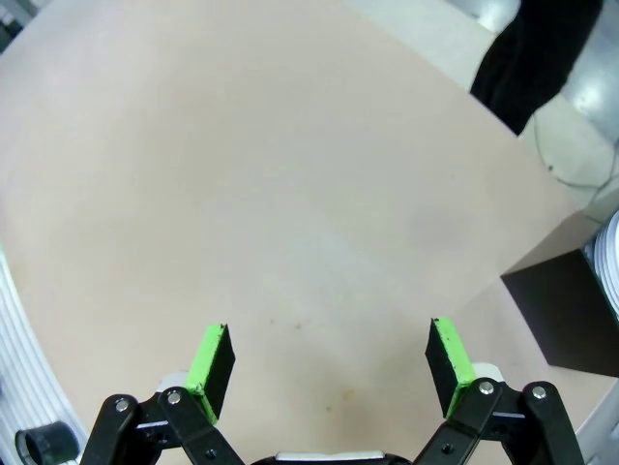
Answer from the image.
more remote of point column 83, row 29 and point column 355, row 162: point column 83, row 29
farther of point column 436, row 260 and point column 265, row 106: point column 265, row 106
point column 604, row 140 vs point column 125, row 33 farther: point column 604, row 140
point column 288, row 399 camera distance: 30 centimeters
